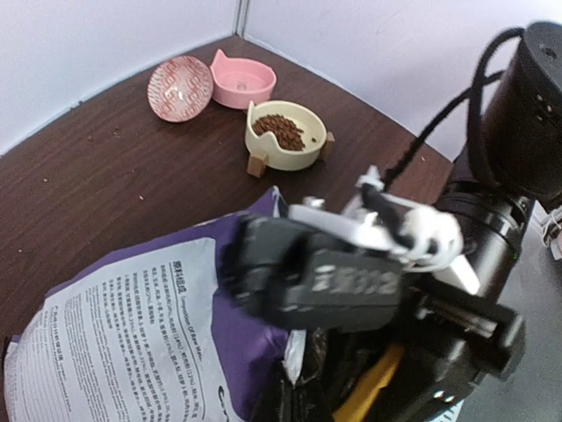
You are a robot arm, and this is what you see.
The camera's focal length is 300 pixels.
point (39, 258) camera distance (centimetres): 29.3
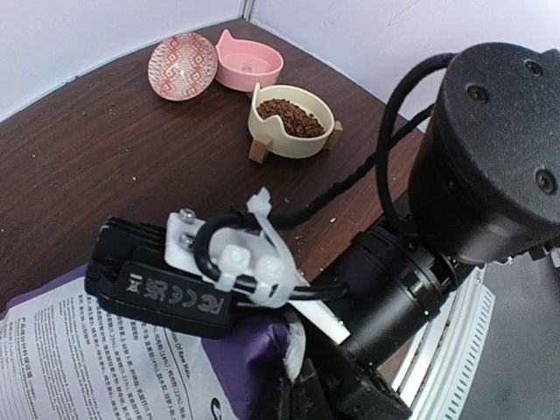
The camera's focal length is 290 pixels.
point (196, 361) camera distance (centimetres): 11.8
